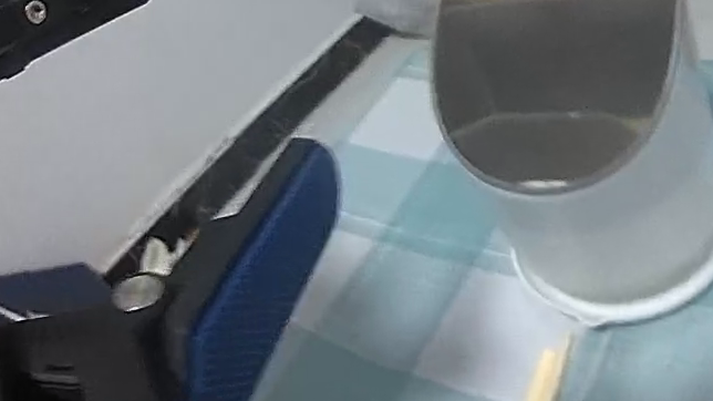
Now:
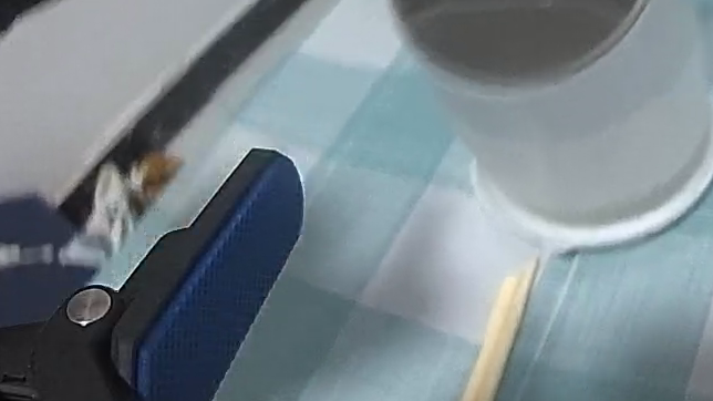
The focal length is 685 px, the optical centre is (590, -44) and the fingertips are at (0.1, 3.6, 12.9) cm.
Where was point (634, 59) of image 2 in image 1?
[656, 156]
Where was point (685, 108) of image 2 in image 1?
[703, 193]
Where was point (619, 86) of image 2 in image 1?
[642, 181]
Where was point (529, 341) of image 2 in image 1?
out of view
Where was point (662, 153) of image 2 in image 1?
[683, 236]
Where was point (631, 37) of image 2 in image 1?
[652, 141]
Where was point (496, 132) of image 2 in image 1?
[534, 226]
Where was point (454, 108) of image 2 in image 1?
[494, 202]
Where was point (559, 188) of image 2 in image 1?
[591, 272]
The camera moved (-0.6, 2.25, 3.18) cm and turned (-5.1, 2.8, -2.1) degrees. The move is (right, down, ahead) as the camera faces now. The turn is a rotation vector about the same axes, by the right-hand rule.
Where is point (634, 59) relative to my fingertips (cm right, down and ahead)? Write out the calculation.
In image 1: (656, 156)
Lens distortion: too large to triangulate
Depth by eye ≈ 22.0 cm
Right of the camera = (x - centre x) × depth / focal length = (634 - 590) × 22.0 / 685 = 1.4 cm
Down from the camera = (y - centre y) × depth / focal length = (59 - (-44)) × 22.0 / 685 = 3.3 cm
From the fingertips = (right, down, depth) - fingertips = (1.4, 3.3, 22.0) - (0.1, 3.6, 12.9) = (1.3, -0.3, 9.1) cm
Between the fingers? no
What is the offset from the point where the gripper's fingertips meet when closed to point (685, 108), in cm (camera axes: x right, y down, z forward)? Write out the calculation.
In image 1: (703, 193)
Lens distortion: too large to triangulate
Depth by eye ≈ 25.6 cm
Right of the camera = (x - centre x) × depth / focal length = (685 - 590) × 25.6 / 685 = 3.6 cm
Down from the camera = (y - centre y) × depth / focal length = (108 - (-44)) × 25.6 / 685 = 5.7 cm
From the fingertips = (right, down, depth) - fingertips = (3.6, 5.7, 25.6) - (0.1, 3.6, 12.9) = (3.5, 2.1, 12.7) cm
Between the fingers? no
